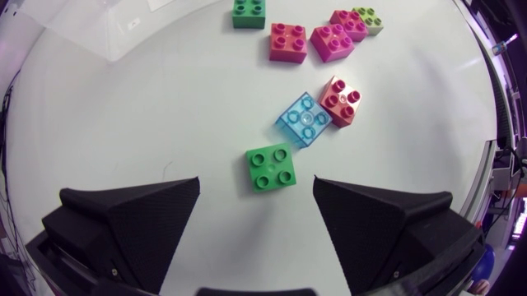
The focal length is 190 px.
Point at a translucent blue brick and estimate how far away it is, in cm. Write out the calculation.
Pixel: (305, 120)
Endpoints: (289, 106), (318, 135)
Apparent size = √((318 − 289)² + (135 − 106)²) = 41 px
Actual size ≈ 3.1 cm
Distance = focal length × actual size ÷ apparent size = 190 × 3.1 ÷ 41 = 14.4 cm
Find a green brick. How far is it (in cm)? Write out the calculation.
Pixel: (269, 160)
Endpoints: (250, 172), (292, 163)
Apparent size = √((292 − 250)² + (172 − 163)²) = 43 px
Actual size ≈ 3.2 cm
Distance = focal length × actual size ÷ apparent size = 190 × 3.2 ÷ 43 = 14.1 cm
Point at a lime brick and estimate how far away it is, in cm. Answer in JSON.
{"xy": [370, 19], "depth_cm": 15.3}
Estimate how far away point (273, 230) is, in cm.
14.4
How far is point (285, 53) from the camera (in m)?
0.15
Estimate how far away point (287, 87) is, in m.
0.16
